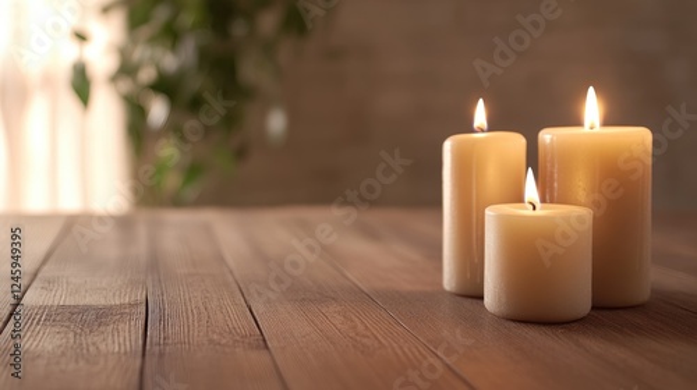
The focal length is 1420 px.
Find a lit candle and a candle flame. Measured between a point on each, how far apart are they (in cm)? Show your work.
Lit candle: at (608, 195), depth ≈ 98.8 cm
Candle flame: at (591, 110), depth ≈ 102.3 cm
Gap across the image ≈ 6.1 cm
Depth gap = 102.3 - 98.8 = 3.5 cm
Distance = √(gap across the image² + depth gap²) = √(6.1² + 3.5²) = 7.0 cm
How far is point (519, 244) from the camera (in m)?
0.94
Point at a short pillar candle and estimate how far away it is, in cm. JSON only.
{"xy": [538, 259], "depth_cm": 94.0}
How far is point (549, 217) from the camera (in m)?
0.94
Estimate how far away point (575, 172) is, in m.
0.99
